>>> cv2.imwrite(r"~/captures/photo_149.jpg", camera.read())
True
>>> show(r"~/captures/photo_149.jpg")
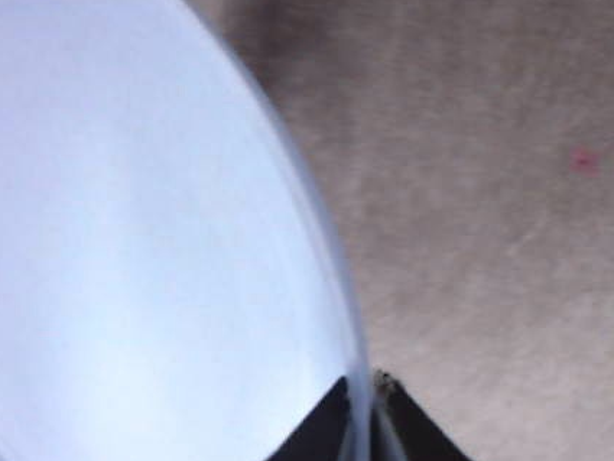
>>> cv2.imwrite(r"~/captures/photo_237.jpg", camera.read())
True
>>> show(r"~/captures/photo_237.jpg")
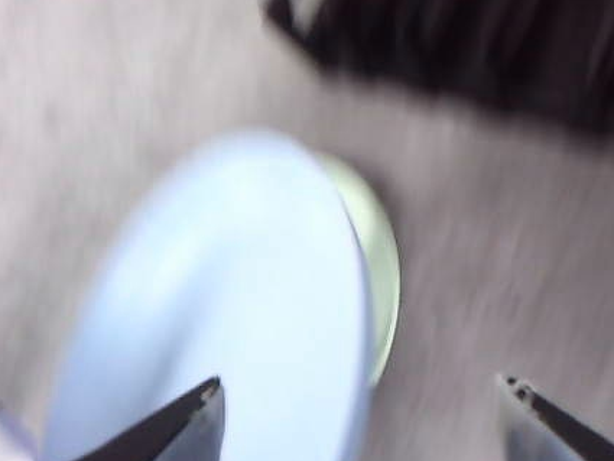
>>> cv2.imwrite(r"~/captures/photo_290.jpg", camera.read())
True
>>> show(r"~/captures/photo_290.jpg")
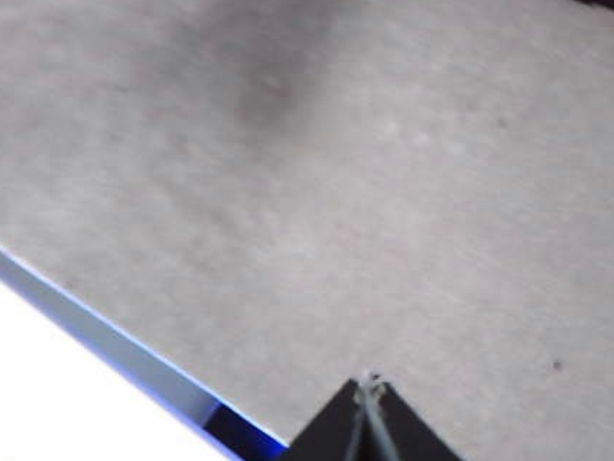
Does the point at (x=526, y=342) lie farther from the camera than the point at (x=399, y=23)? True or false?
False

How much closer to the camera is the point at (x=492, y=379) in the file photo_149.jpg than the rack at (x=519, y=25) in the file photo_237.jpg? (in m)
0.107

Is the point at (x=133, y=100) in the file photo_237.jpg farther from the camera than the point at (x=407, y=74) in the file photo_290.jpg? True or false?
True

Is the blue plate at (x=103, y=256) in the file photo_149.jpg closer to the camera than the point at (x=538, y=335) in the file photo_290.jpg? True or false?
True

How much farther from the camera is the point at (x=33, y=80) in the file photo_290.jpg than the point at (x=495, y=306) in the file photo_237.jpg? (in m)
0.191

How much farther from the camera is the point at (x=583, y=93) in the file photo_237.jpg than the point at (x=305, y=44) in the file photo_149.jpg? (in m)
0.053

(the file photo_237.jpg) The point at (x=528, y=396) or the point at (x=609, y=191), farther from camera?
point at (x=609, y=191)

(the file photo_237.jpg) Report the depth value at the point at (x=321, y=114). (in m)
0.491

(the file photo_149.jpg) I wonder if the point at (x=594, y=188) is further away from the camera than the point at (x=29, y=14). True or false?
True

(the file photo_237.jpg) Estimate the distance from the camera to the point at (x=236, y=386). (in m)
0.309

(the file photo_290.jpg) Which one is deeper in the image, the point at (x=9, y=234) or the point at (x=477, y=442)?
point at (x=9, y=234)

